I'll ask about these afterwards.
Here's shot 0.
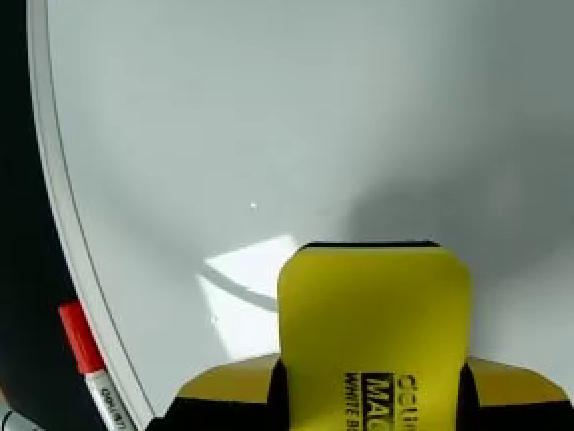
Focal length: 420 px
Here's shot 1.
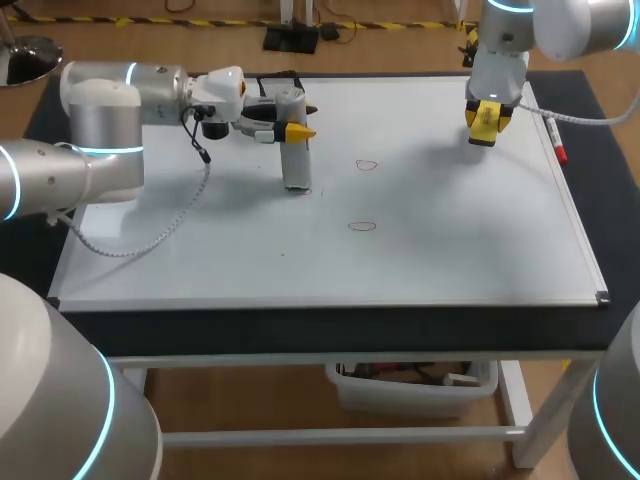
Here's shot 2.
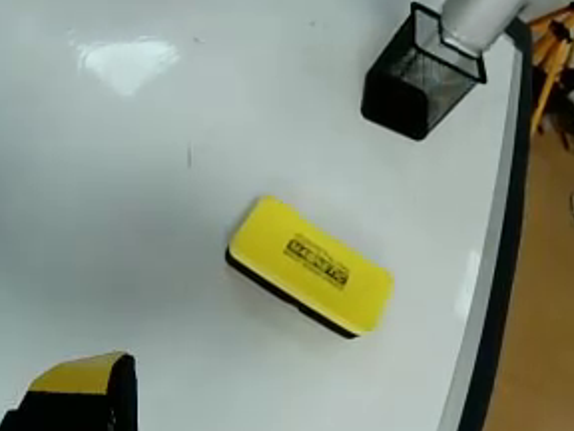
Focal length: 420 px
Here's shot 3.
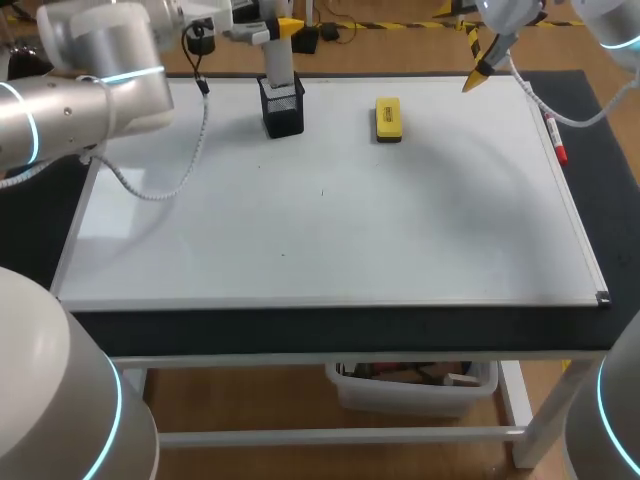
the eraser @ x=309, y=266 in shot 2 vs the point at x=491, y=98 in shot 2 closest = The eraser @ x=309, y=266 in shot 2
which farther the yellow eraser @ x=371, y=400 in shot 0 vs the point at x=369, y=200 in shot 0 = The point at x=369, y=200 in shot 0
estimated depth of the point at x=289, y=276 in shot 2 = 26.6cm
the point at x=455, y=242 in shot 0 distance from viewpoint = 15.4cm
